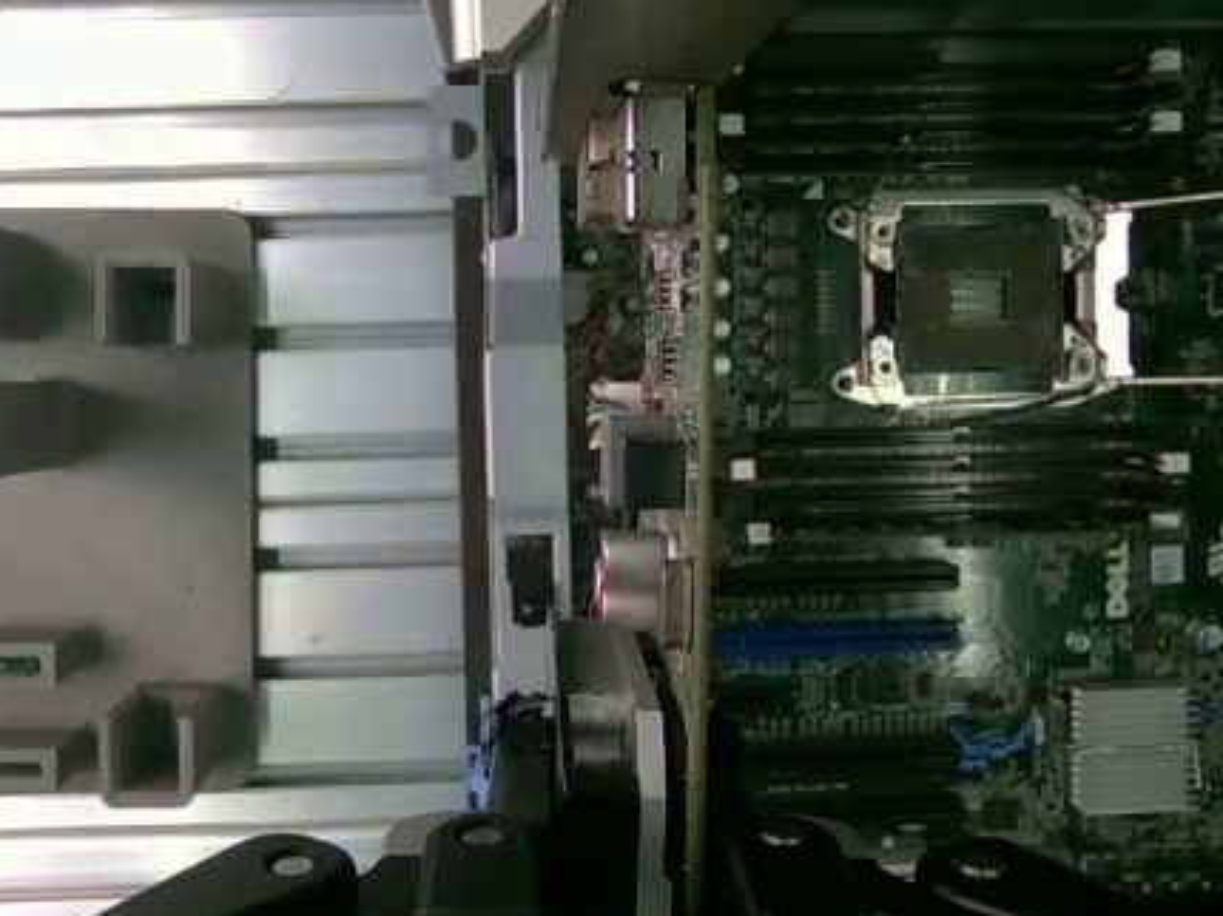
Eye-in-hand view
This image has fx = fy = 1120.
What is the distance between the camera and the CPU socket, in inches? 15.2in
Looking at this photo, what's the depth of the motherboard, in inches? 15.2in
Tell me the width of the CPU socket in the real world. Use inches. 3.1in
